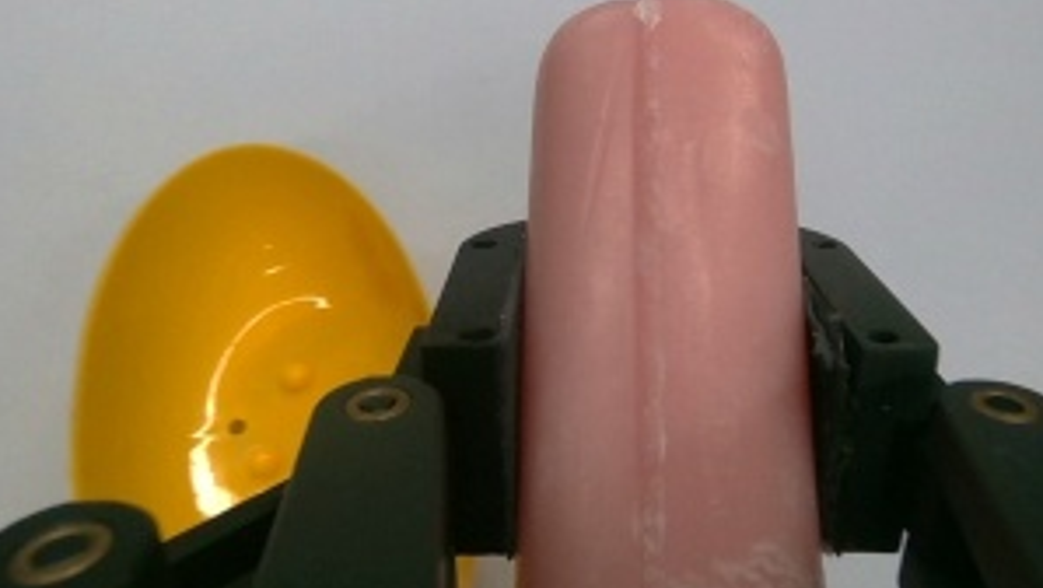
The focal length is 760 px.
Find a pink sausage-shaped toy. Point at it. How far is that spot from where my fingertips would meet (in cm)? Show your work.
Where the fingertips would meet: at (632, 272), depth ≈ 10.8 cm
Pink sausage-shaped toy: at (666, 565), depth ≈ 7.4 cm
Forward = object depth − fingertip depth = 7.4 − 10.8 = -3.4 cm
Right of the fingertips ≈ 0.2 cm
Down from the fingertips ≈ 3.0 cm
Straight-line distance = √(forward² + right² + down²) = √((-3.4)² + 0.2² + 3.0²) = 4.5 cm
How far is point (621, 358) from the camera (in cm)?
8.1
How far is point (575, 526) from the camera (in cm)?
7.7
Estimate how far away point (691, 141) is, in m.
0.09
